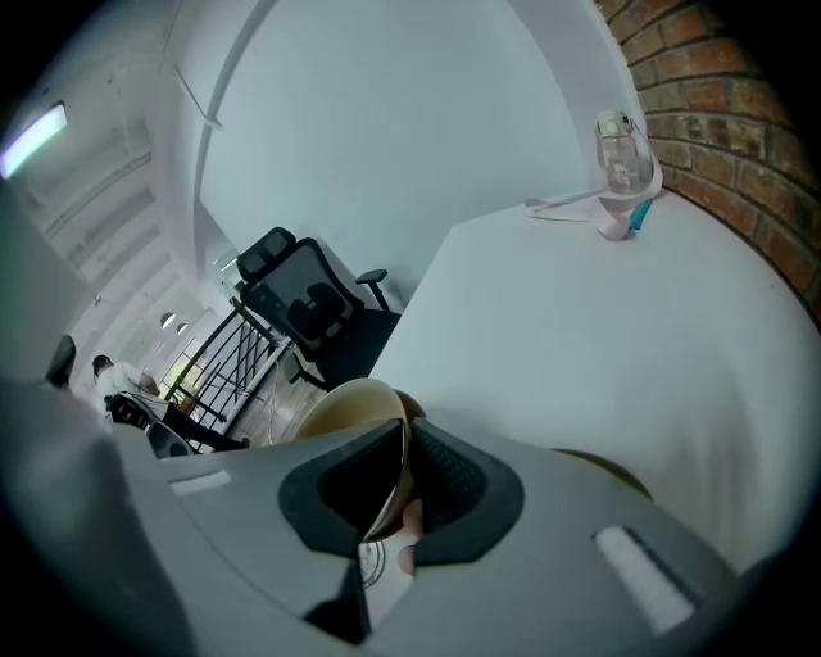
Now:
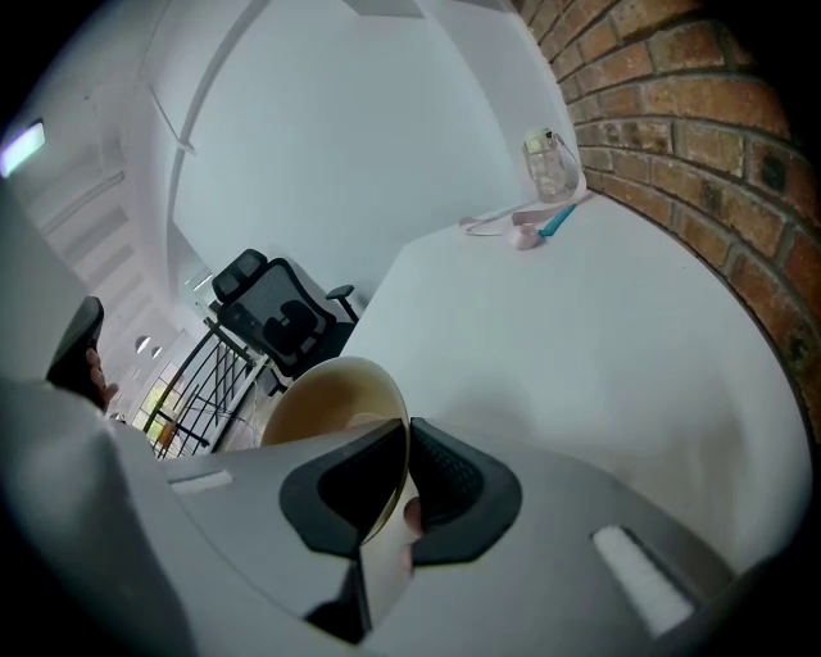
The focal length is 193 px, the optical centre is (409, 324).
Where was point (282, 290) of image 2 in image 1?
[310, 272]
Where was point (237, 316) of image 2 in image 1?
[263, 297]
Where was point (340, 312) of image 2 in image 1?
[369, 298]
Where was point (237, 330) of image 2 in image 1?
[262, 311]
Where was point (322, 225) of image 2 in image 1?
[357, 203]
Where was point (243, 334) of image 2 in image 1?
[267, 316]
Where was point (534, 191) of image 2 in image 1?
[603, 179]
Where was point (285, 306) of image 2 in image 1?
[312, 288]
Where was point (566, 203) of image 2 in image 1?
[641, 196]
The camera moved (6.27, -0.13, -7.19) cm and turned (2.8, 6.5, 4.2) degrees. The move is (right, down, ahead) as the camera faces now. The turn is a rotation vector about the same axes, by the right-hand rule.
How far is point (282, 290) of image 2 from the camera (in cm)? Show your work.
Same point in image 1: (310, 272)
Lens distortion: too large to triangulate
Depth ≈ 102.8 cm
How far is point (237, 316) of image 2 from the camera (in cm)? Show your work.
Same point in image 1: (263, 297)
Lens distortion: too large to triangulate
Depth ≈ 86.5 cm
